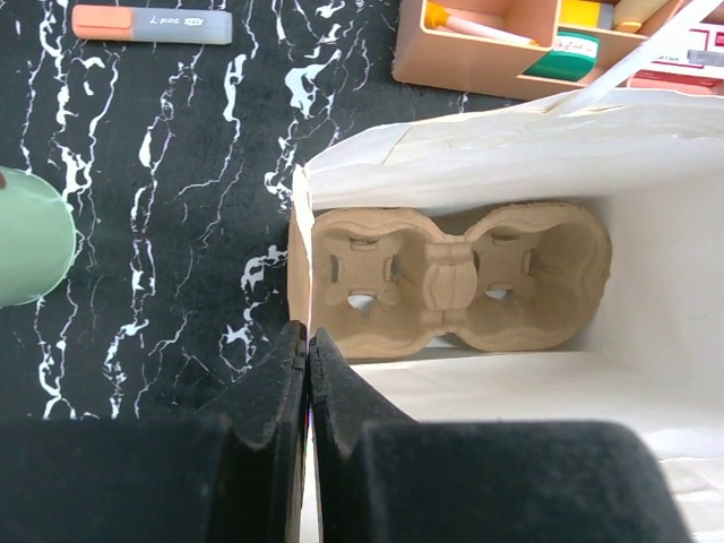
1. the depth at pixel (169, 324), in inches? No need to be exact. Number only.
15
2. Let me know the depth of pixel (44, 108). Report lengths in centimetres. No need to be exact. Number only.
35
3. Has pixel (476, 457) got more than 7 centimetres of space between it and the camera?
No.
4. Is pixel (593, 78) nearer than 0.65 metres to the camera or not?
Yes.
